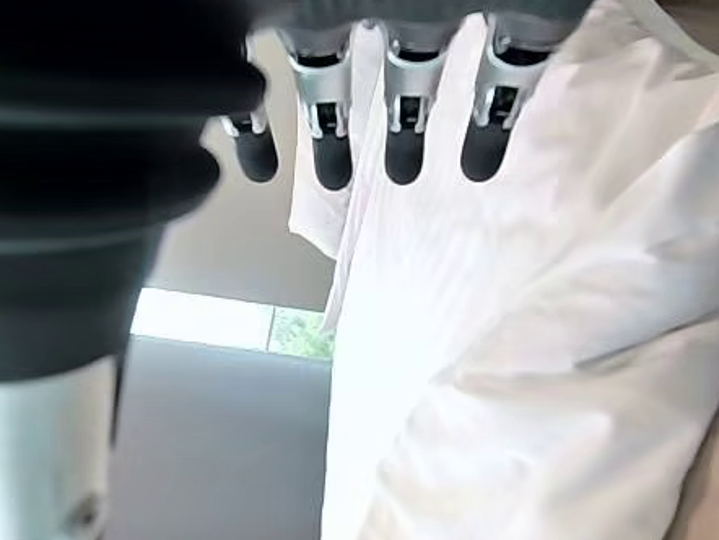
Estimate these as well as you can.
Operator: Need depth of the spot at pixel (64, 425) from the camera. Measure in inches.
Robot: Approximately 2.9 in.
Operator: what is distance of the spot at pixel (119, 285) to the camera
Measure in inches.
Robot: Its depth is about 2.7 in.
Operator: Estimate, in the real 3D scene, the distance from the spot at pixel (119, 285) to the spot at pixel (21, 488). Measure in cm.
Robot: It comes to 3.4 cm.
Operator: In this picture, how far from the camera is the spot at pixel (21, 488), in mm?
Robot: Around 73 mm.
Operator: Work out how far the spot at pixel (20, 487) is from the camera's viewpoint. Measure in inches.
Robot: Somewhere near 2.9 in.
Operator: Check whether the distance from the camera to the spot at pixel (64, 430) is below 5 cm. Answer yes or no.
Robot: No
